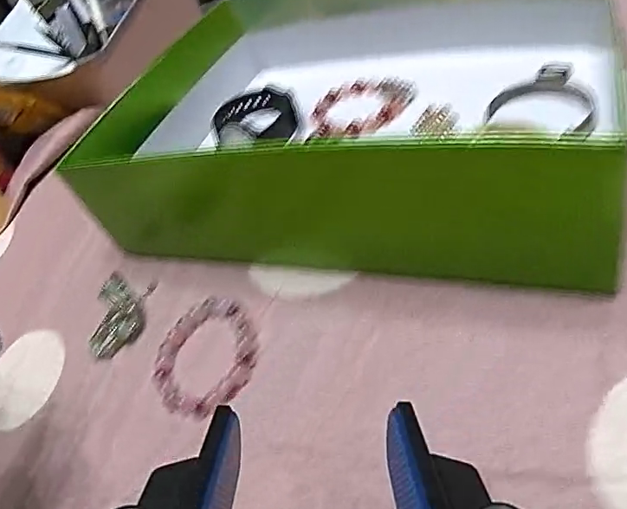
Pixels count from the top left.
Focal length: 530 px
Find the depth of the surface at [575, 358]. Use millimeters.
172 mm
What distance is the surface at [136, 10] from the camera at? Use millimeters.
482 mm
Please tell me the depth of the surface at [16, 441] as seen from the camera. Use millimeters.
242 mm
In this picture, how far from the camera is the surface at [184, 246]? Use millimeters.
276 mm
Answer this for the image: the surface at [96, 372] closer to the camera than the surface at [345, 149]? True or false?
False
Estimate depth: the surface at [266, 472]. Use millimeters.
186 mm
Please compute the straight-line distance between the surface at [345, 149] and the surface at [575, 358]. Use millimeters.
110 mm
